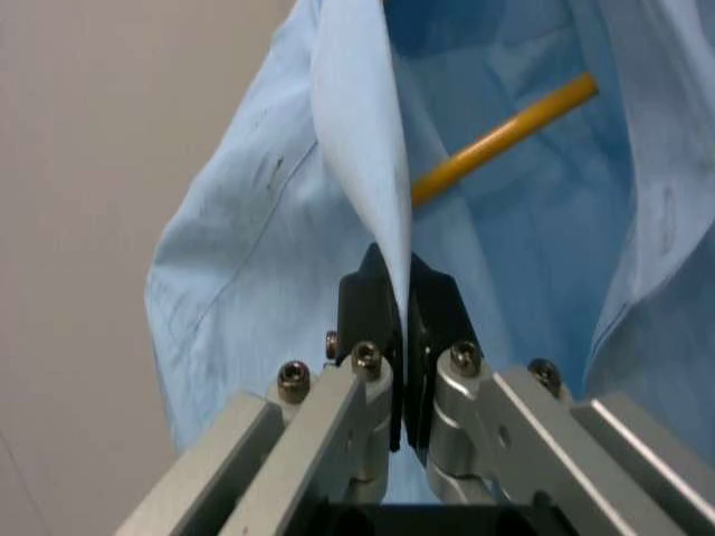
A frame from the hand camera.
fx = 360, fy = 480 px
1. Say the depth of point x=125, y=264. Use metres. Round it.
0.49
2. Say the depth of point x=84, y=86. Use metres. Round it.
0.50
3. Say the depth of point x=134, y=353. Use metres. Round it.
0.47
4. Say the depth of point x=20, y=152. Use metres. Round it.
0.45
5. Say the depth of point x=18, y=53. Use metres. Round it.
0.47
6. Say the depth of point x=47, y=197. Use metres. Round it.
0.46
